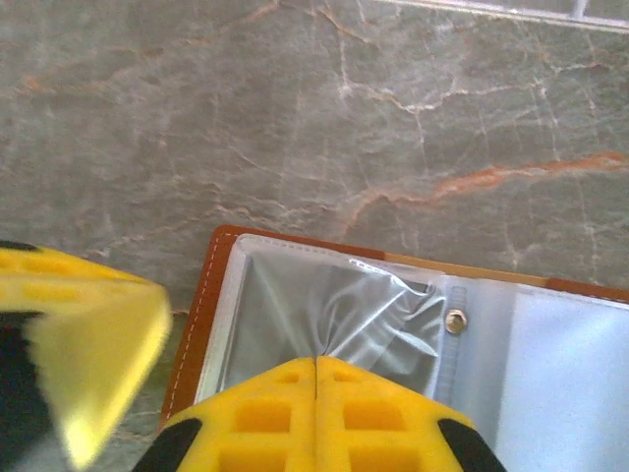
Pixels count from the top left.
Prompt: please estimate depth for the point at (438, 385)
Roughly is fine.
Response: 10 cm

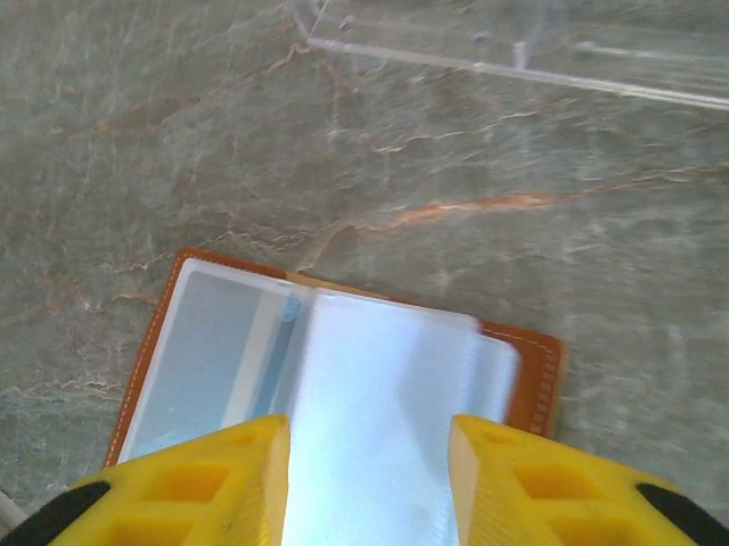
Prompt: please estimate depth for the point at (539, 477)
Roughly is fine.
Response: 7 cm

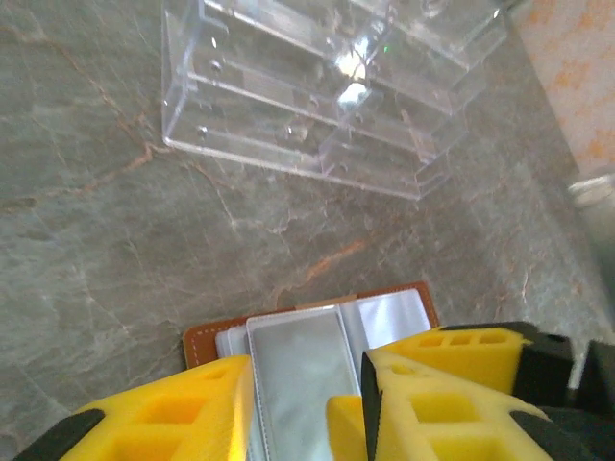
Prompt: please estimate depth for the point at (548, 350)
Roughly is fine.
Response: 13 cm

